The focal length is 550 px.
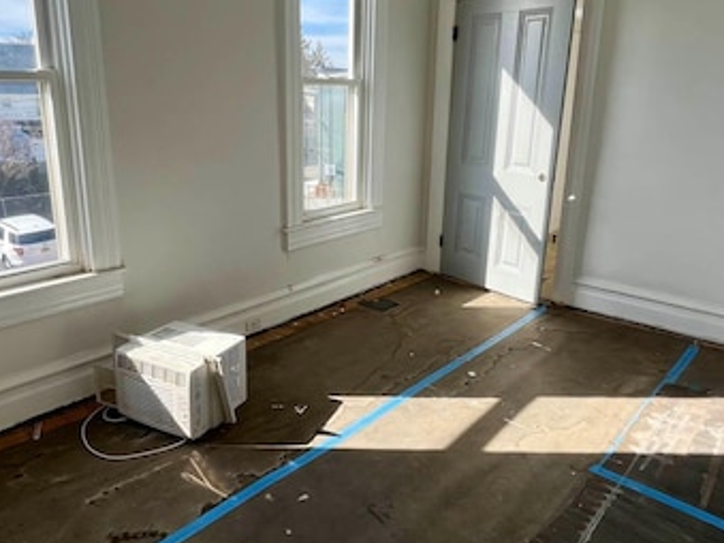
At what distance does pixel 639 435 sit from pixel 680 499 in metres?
0.41

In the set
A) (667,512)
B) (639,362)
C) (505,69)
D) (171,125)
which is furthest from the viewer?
(505,69)

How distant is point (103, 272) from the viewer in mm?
2542

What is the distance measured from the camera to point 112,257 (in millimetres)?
2566

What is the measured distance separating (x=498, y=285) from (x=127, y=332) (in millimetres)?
2690

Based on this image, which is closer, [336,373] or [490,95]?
[336,373]

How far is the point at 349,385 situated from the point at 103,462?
1.19 metres

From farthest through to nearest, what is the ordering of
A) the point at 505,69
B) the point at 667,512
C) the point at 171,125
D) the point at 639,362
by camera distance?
the point at 505,69 → the point at 639,362 → the point at 171,125 → the point at 667,512

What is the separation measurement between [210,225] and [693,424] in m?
2.55

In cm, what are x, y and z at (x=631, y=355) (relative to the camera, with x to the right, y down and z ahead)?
(153, 46, 330)

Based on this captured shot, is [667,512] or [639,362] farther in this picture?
[639,362]

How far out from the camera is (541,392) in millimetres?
2901

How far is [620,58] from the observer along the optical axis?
343 centimetres

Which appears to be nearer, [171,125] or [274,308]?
[171,125]

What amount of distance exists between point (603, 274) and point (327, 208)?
6.29 ft

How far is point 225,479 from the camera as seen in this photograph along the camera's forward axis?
2183mm

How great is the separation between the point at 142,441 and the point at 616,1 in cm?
360

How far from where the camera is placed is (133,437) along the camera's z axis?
241cm

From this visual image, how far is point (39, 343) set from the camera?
2411 mm

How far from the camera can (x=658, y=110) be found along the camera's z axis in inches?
133

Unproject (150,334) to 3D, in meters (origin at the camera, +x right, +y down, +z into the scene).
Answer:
(-1.00, 0.28, 2.56)

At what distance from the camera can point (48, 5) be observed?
7.14 feet

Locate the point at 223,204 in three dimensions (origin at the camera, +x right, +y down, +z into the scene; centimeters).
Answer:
(-79, -39, 304)
